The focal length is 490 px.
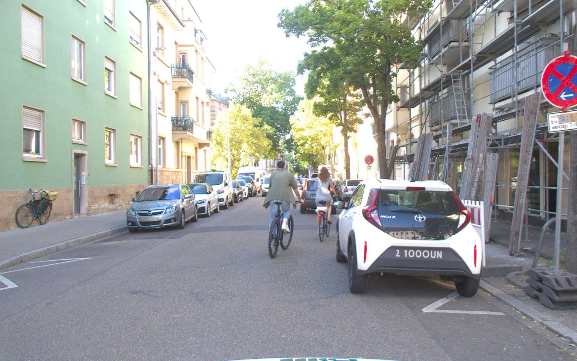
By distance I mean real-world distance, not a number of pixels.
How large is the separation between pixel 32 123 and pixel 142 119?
35.0 feet

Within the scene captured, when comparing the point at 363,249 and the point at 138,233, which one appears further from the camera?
the point at 138,233

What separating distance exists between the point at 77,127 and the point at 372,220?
1556cm

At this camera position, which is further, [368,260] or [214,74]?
[214,74]

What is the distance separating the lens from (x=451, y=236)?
6.14 metres

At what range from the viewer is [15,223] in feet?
46.8

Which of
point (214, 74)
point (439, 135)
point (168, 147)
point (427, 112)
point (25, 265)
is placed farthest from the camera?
point (214, 74)

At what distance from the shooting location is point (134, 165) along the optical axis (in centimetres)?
2512

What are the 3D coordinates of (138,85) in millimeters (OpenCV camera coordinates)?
(-8235, -4691, 25859)

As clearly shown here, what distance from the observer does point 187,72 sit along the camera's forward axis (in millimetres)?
34424

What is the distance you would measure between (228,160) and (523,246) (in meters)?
57.4

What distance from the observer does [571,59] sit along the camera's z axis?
5.69 metres

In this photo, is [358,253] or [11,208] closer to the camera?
[358,253]

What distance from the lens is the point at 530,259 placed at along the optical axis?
8957mm

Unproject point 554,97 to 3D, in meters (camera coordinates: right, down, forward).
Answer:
(3.09, -0.90, 5.75)

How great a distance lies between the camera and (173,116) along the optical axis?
32.8 metres

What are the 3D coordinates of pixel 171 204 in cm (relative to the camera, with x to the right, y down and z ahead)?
(-387, 82, 1546)

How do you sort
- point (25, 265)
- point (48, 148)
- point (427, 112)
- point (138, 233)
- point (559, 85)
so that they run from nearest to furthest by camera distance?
point (559, 85) → point (25, 265) → point (138, 233) → point (48, 148) → point (427, 112)

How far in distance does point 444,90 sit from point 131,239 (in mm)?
14854

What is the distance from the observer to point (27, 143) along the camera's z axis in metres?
15.3

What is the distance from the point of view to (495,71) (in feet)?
47.0

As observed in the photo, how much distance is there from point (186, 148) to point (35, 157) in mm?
20390

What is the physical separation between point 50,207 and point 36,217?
93 centimetres
